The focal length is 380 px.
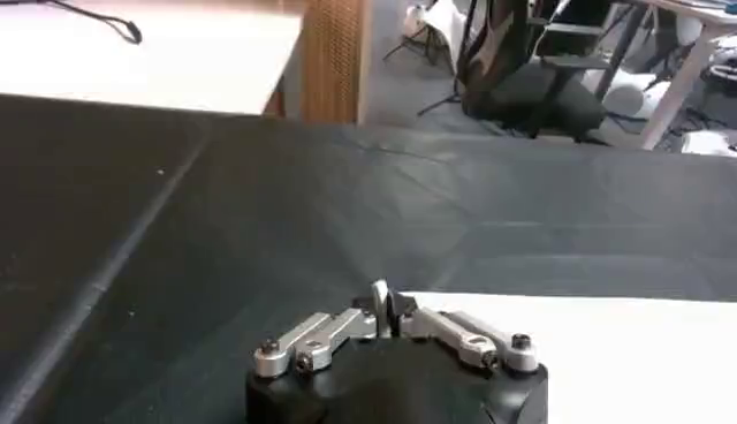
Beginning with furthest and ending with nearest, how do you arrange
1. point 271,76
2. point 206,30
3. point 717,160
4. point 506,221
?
point 206,30 > point 271,76 > point 717,160 > point 506,221

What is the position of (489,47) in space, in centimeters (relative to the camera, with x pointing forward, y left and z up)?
(144.1, -47.3, 62.6)

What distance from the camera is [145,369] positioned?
185 millimetres

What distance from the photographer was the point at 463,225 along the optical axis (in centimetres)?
28.1

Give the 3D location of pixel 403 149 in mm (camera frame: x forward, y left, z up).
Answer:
(353, -35, 58)

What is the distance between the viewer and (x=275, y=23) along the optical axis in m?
0.65

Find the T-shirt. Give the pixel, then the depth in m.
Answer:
(600, 345), 0.213 m

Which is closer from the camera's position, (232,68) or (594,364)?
(594,364)

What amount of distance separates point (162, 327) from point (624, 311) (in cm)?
26.9

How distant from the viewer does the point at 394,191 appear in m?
0.30

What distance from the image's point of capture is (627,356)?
20.8 cm

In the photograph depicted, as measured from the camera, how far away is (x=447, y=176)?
1.066 feet

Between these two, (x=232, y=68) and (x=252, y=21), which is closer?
(x=232, y=68)

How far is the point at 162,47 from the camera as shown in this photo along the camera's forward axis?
0.53m

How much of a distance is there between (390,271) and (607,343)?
0.425 feet

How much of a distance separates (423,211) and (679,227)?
0.20 metres

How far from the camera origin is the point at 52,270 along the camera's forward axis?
0.22 metres

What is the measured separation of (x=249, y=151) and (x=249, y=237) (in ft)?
0.35
